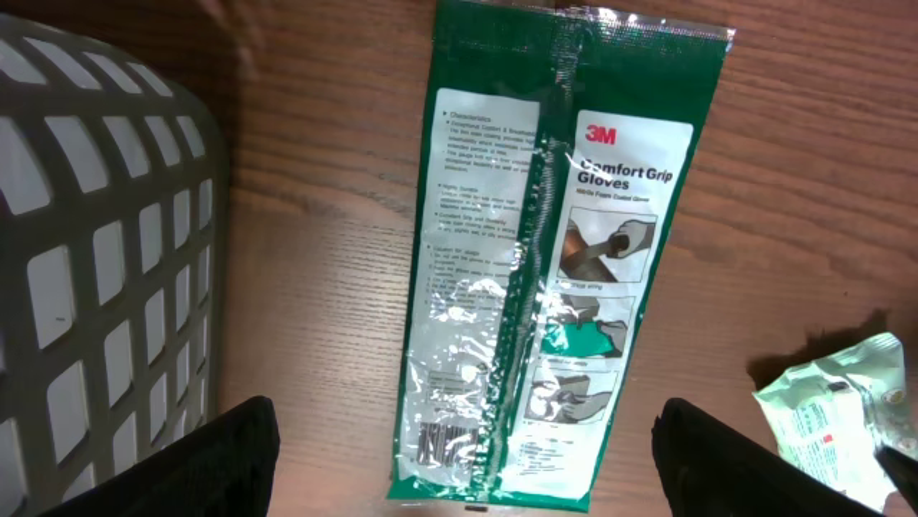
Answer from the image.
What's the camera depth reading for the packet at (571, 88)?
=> 22.5 centimeters
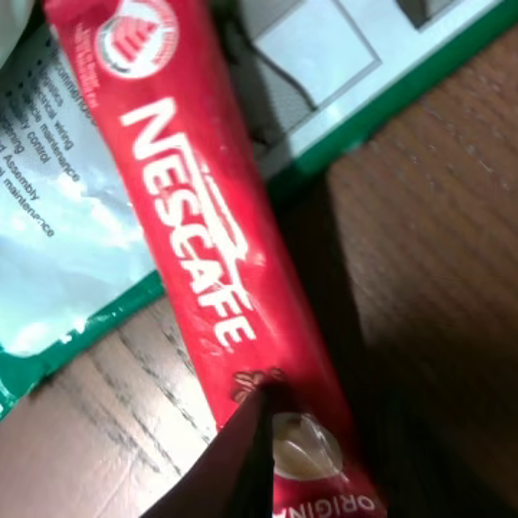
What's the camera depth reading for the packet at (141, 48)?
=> 8.0 centimeters
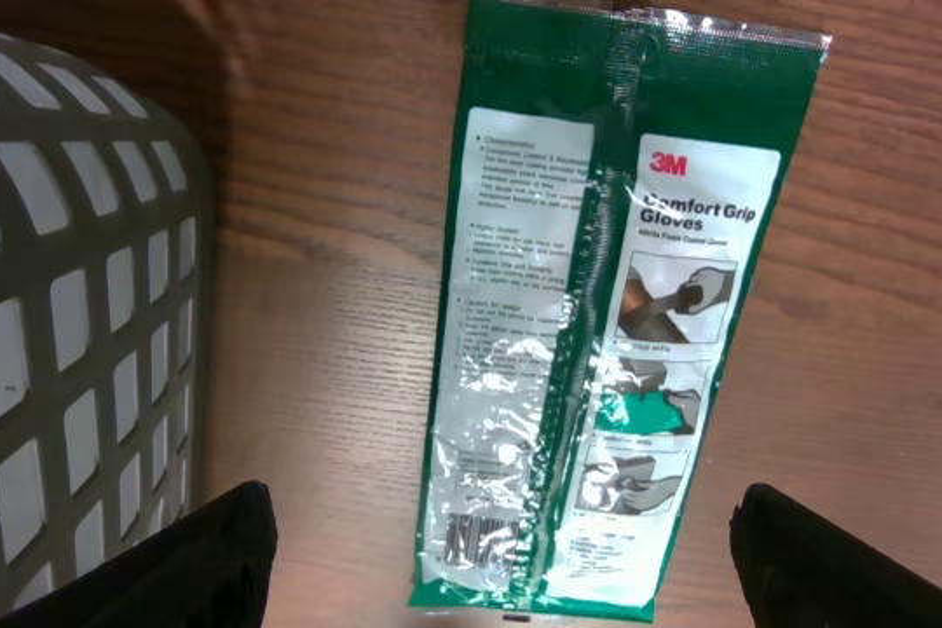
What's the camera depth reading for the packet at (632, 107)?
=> 22.5 centimeters
